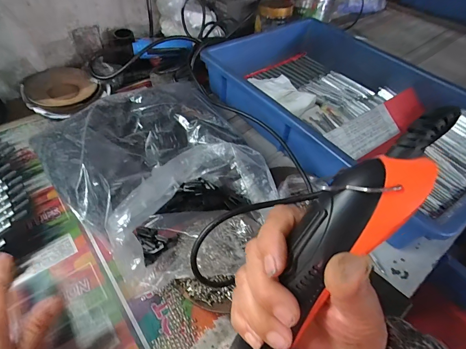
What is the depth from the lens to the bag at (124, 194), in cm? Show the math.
Edges: (72, 116), (190, 276)
True size parallel to the image plane ≈ 26.5 cm
Size in the image = √((190 - 72)² + (276 - 116)²) = 199 px
Focal length ≈ 280 px
Depth = focal length × true size / size in the image = 280 × 26.5 / 199 = 37.3 cm
